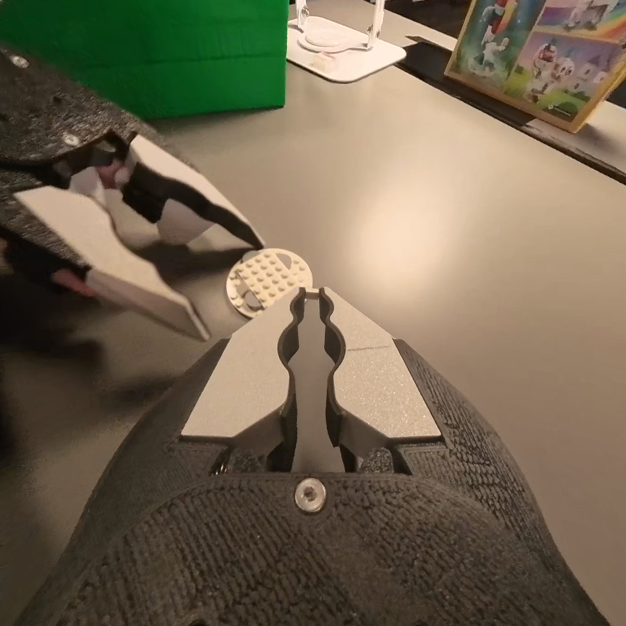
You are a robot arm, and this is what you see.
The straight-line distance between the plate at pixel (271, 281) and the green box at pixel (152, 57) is 26.5 centimetres.
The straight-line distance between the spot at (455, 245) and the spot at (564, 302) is 8.9 centimetres.
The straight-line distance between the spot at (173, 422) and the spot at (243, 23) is 35.8 centimetres.
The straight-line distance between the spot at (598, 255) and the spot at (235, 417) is 31.8 centimetres.
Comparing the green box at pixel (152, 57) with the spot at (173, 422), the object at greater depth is the green box at pixel (152, 57).
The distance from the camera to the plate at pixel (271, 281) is 19.7 centimetres.
